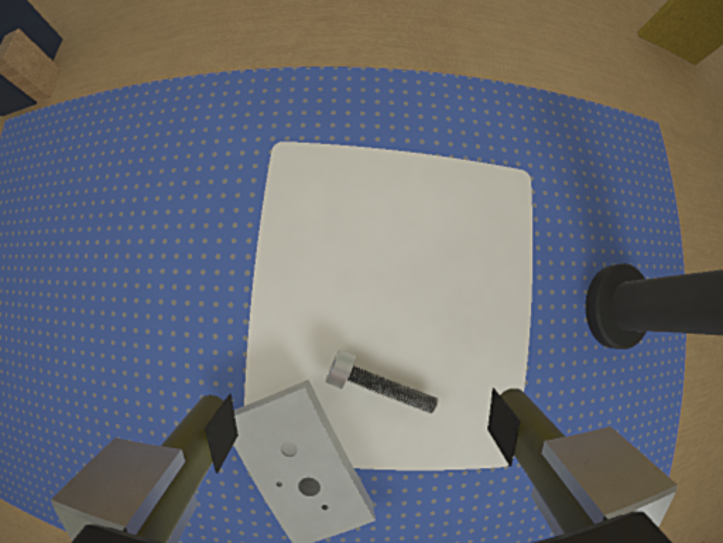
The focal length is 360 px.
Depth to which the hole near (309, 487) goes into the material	17 millimeters
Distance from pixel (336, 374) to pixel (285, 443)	72 millimeters
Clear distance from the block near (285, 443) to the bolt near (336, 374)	15 millimeters
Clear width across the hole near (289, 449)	14 millimeters
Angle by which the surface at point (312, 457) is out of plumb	90°
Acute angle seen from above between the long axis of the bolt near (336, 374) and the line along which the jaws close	24°
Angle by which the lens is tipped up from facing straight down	7°
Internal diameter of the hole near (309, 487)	19 millimeters
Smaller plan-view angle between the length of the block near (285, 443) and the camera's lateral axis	65°
